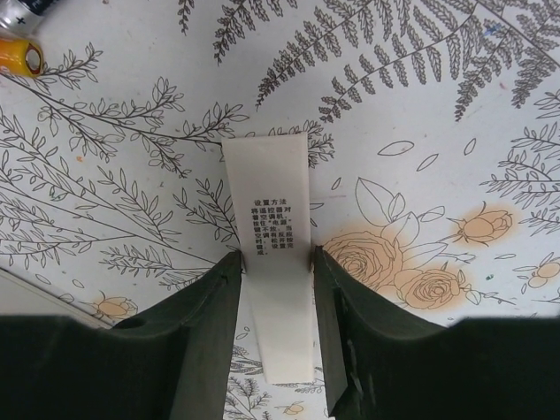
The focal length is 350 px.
Query: From where this photo was taken, how far away is the spot at x=333, y=286?
Result: 100 mm
Query: Please determine how far apart the spot at x=417, y=227 and the spot at x=224, y=347 are.
Result: 89 mm
Query: Looking at this photo, is the spot at x=417, y=227 or the spot at x=75, y=359 farther from where the picture was taken?
Result: the spot at x=417, y=227
Query: Depth reading at the spot at x=347, y=291?
Result: 96 mm
